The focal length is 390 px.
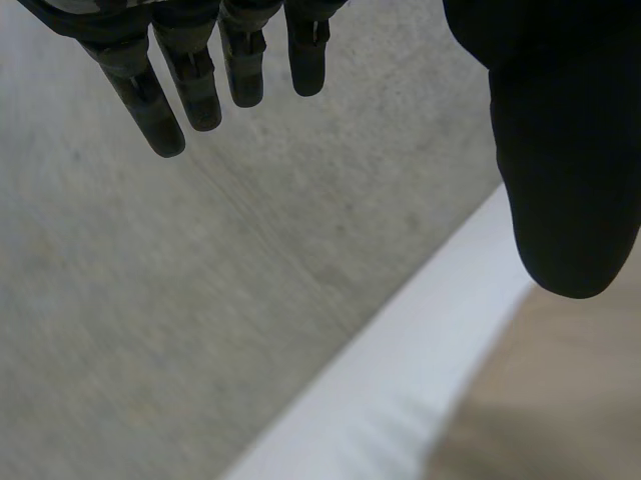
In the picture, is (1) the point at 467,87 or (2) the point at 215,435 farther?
(1) the point at 467,87

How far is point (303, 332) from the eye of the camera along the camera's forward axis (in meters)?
0.626

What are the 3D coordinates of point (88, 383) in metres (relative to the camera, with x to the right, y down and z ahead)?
(-0.320, 0.193, 0.535)

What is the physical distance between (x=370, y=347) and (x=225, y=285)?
23.6 cm

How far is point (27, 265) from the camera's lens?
531 mm

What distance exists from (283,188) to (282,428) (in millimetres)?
365

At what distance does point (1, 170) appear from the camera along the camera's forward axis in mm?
534

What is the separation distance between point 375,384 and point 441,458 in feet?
0.563

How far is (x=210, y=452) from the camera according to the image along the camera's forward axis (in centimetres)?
56.8

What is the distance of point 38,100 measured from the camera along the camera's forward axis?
21.85 inches

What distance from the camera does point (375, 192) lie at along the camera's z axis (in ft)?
2.262

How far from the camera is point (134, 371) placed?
553 millimetres

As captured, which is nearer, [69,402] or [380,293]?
[69,402]

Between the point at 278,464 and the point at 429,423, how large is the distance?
0.227 meters

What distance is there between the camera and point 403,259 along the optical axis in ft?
2.264

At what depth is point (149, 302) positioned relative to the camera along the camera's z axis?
0.568 meters

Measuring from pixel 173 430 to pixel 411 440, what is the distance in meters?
0.369

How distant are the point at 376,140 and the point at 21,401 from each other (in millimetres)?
657

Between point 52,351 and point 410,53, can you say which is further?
point 410,53

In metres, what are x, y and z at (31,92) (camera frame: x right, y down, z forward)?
(-0.412, -0.215, 0.554)

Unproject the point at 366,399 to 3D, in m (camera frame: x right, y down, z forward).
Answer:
(0.053, 0.186, 0.465)
